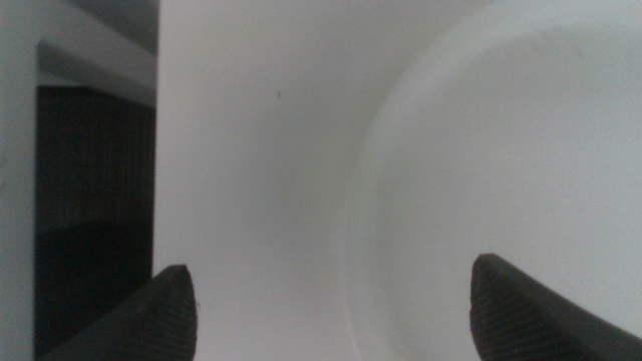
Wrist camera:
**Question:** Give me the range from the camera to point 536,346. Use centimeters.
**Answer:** 8.8 centimeters

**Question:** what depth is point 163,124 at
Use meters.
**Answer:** 0.190 meters

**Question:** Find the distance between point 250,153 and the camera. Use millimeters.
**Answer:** 189 millimeters

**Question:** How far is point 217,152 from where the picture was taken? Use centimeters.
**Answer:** 19.0 centimeters

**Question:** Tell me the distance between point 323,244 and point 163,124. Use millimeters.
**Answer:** 83 millimeters

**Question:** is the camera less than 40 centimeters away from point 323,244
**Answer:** Yep

